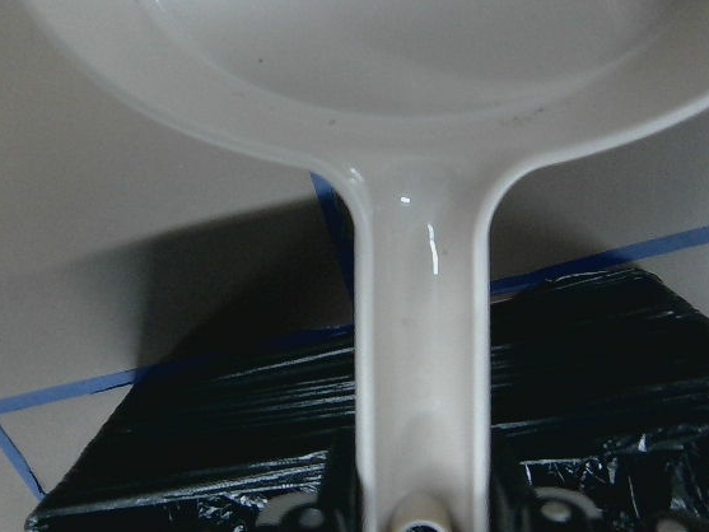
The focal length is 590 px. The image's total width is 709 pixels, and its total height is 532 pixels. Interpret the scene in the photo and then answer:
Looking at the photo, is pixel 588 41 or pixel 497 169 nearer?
pixel 497 169

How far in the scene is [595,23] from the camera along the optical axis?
0.613 ft

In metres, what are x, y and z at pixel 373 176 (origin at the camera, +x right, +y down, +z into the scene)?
(0.005, -0.021, 0.139)

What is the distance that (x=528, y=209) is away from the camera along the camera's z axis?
11.74 inches

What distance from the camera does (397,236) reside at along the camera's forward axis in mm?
137

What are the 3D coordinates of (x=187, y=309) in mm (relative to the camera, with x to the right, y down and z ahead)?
(-90, 24, 323)

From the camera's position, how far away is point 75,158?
0.942 ft

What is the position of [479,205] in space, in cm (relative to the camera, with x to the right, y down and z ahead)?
(2.9, -1.4, 13.5)

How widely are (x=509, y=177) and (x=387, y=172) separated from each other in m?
0.03

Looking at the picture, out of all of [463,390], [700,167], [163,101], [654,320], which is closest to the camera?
[463,390]

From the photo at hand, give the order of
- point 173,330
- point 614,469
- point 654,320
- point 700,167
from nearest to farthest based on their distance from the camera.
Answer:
point 614,469 → point 654,320 → point 700,167 → point 173,330

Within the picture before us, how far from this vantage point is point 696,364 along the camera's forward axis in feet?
0.75

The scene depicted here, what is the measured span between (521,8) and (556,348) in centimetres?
14.6

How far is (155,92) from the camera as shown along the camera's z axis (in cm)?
18.5

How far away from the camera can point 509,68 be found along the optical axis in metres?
0.19

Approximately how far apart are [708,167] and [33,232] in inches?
13.41

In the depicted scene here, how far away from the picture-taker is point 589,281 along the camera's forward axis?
30.5cm

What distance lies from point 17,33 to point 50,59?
0.02m

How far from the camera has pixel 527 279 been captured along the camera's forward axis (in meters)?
0.32

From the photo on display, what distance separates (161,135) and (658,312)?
0.807 ft

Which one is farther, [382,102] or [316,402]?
[316,402]

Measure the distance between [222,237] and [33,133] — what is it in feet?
0.33

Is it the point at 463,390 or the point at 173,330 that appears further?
the point at 173,330
